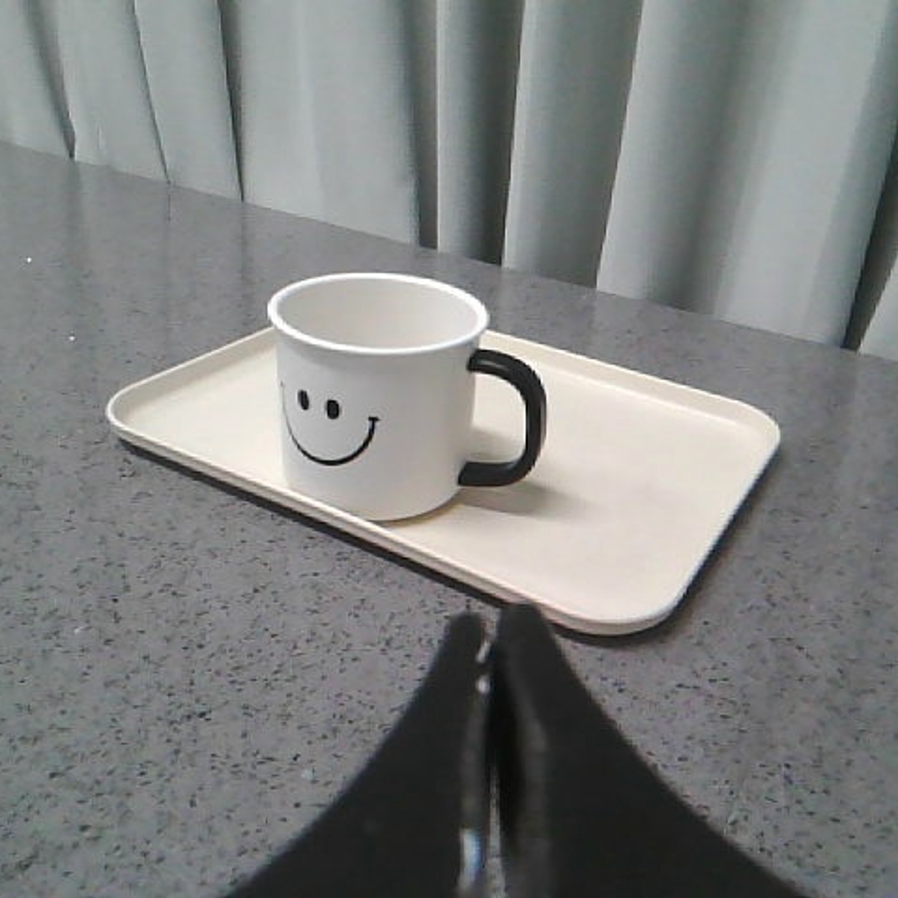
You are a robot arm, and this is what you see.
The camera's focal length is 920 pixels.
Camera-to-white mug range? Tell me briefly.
Looks like 14.1 inches.
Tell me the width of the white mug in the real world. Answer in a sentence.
That'd be about 4.3 inches.
